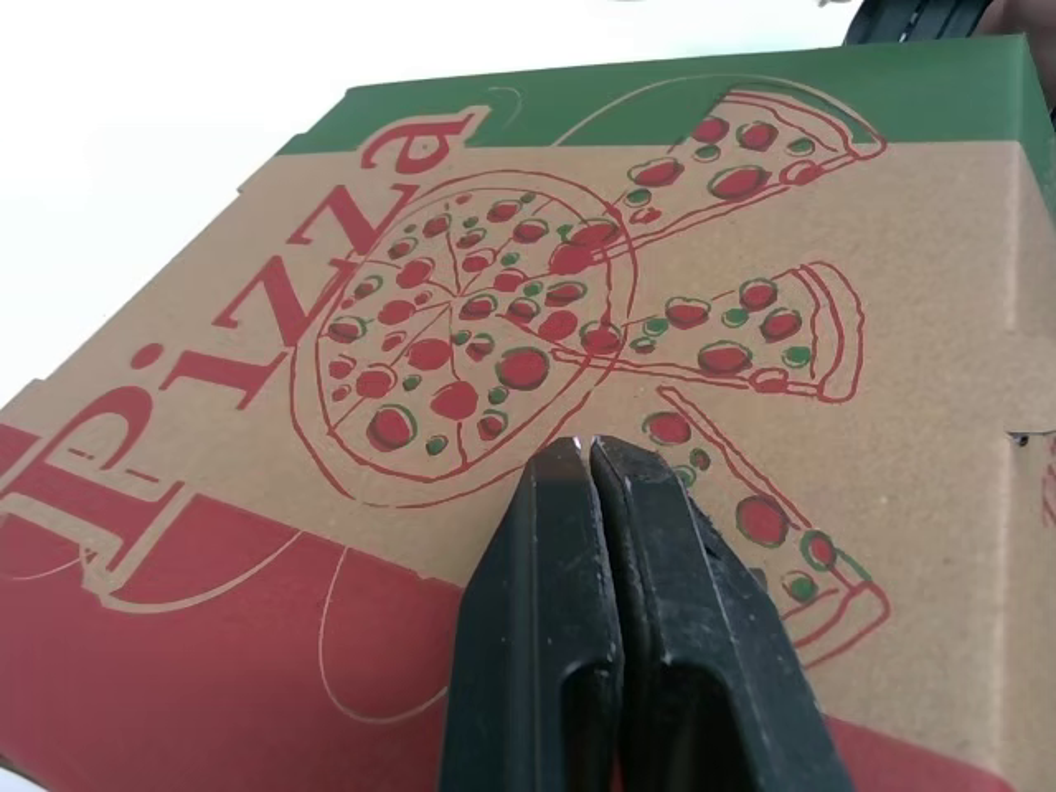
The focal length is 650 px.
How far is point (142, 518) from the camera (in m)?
0.130
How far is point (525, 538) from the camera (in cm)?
6.8
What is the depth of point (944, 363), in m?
0.099
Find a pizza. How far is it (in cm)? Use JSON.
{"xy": [830, 601], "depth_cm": 8.3}
